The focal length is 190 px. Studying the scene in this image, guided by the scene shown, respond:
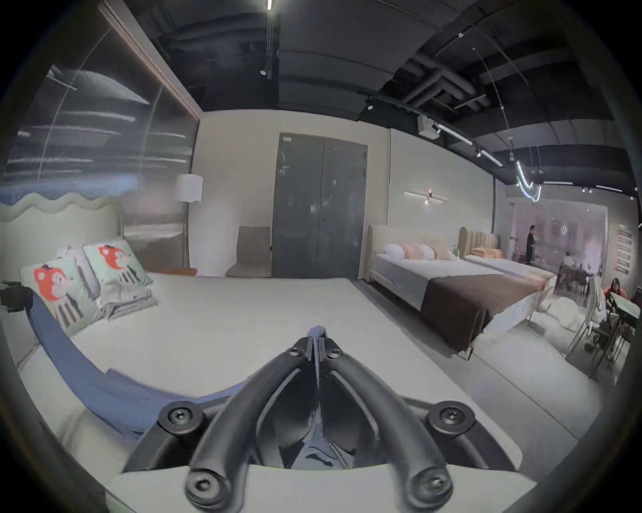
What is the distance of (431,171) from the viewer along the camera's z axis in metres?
3.068

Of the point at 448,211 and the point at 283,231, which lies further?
the point at 448,211

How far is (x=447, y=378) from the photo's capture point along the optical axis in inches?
17.17

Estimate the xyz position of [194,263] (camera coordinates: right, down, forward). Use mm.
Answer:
(-1989, 90, 2577)

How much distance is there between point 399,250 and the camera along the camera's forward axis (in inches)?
103.83

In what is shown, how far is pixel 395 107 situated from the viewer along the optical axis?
2720 millimetres

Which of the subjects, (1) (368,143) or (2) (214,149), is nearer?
(2) (214,149)

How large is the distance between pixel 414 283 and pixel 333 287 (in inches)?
43.78

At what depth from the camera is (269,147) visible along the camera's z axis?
2518mm

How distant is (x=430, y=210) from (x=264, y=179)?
302.0 centimetres

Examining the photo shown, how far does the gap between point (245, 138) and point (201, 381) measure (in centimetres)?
309.4

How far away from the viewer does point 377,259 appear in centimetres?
283.1

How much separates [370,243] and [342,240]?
17.95 inches

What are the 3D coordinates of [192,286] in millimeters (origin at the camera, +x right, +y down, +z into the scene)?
(-826, 182, 1032)

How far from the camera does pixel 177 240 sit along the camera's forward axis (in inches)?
85.58

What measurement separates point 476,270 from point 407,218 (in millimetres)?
1524

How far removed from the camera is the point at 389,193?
9.830 feet

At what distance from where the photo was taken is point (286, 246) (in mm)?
2868

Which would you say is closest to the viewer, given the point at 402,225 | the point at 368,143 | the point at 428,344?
the point at 428,344

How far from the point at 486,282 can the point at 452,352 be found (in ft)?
2.832

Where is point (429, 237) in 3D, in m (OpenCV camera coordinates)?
(1.979, -0.359, 3.105)

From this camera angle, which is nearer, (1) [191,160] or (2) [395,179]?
(1) [191,160]

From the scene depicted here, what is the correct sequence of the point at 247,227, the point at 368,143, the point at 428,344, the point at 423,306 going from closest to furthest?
1. the point at 428,344
2. the point at 423,306
3. the point at 247,227
4. the point at 368,143
